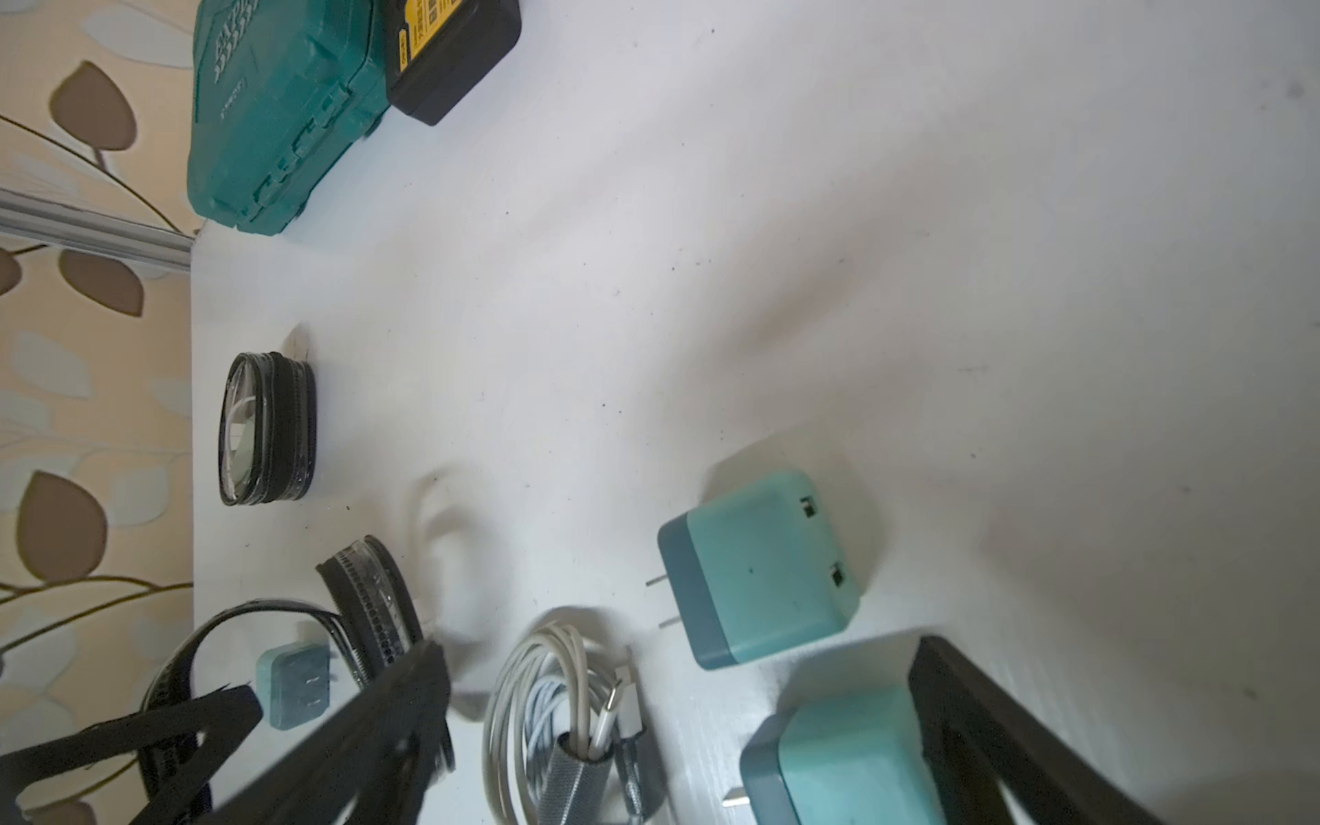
Measure the width of the teal adapter at <763, 582> from the image. Give it in m.
=> 0.049 m
